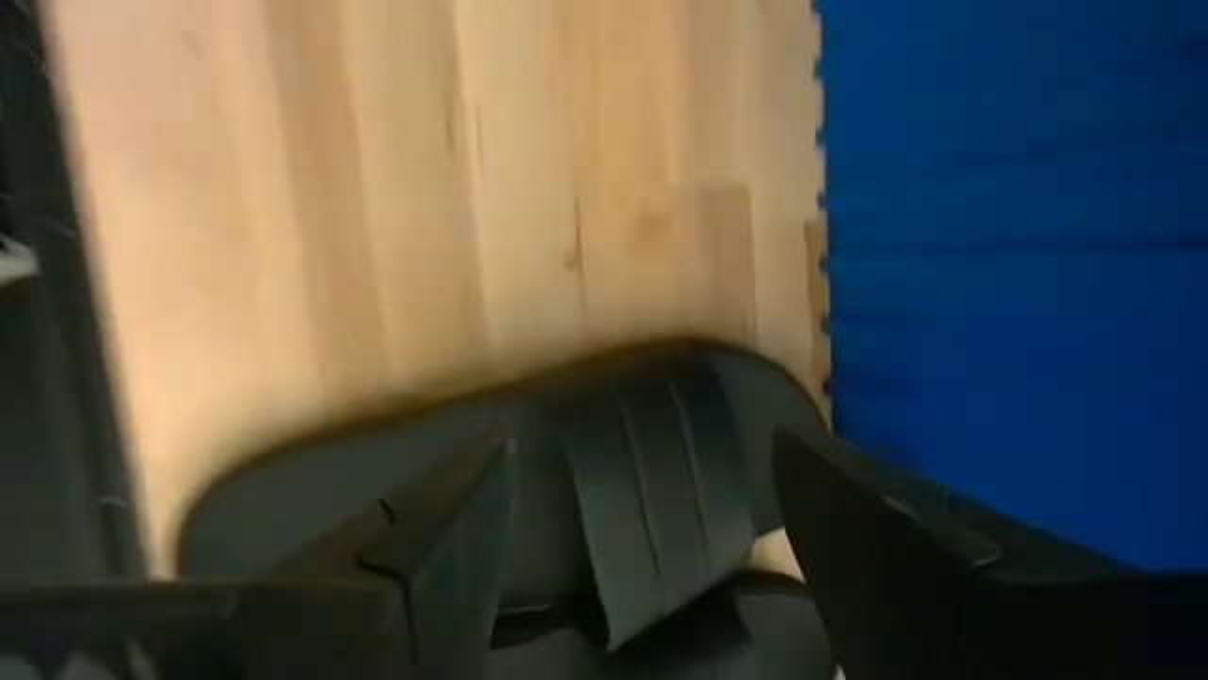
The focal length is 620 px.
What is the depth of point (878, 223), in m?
0.278
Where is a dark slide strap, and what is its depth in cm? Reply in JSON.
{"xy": [652, 446], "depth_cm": 23.5}
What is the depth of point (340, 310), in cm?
25.5
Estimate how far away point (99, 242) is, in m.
0.228
